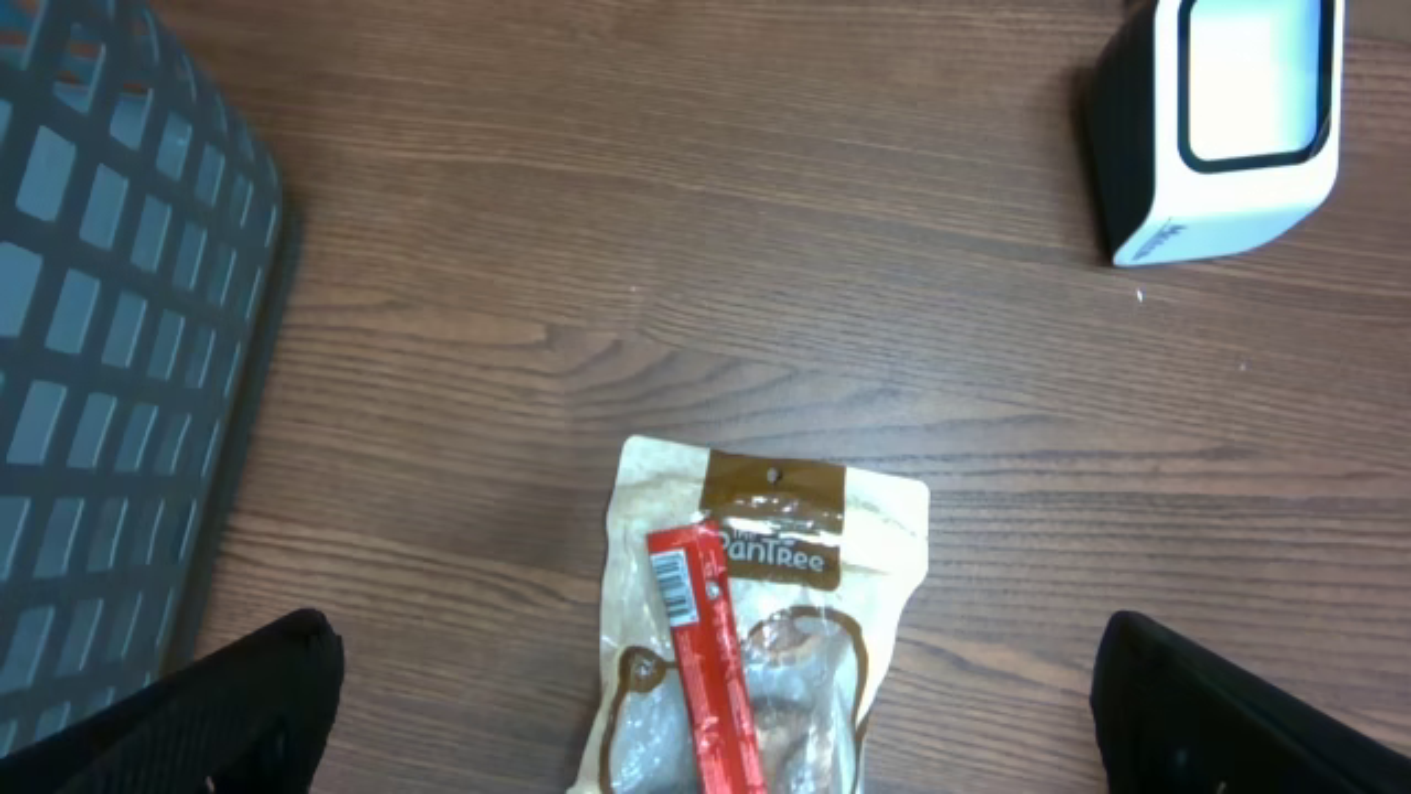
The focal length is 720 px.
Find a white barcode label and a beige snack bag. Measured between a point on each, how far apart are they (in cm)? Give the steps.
White barcode label: pixel (669, 563), depth ≈ 32.7 cm
Beige snack bag: pixel (825, 526), depth ≈ 34.6 cm
Difference in the image plane ≈ 7.6 cm
Depth difference = 34.6 - 32.7 = 1.9 cm
Total distance = √(difference in the image plane² + depth difference²) = √(7.6² + 1.9²) = 7.8 cm
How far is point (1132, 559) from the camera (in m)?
0.362
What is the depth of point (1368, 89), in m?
0.409
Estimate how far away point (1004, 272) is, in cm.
38.7
